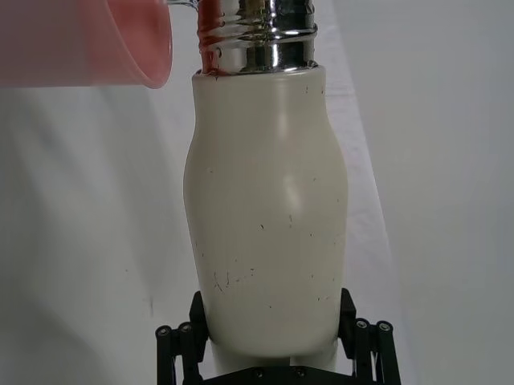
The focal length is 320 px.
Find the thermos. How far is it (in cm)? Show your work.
Location: (269, 217)
Edge pixels: (184, 179), (346, 179)
Span in pixels = 346 - 184 = 162 px
Real span ≈ 5.9 cm
Distance = focal length × real span / span in pixels = 320 × 5.9 / 162 = 11.7 cm
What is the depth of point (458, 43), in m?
0.61
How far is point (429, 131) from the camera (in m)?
0.59
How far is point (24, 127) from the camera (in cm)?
15.9
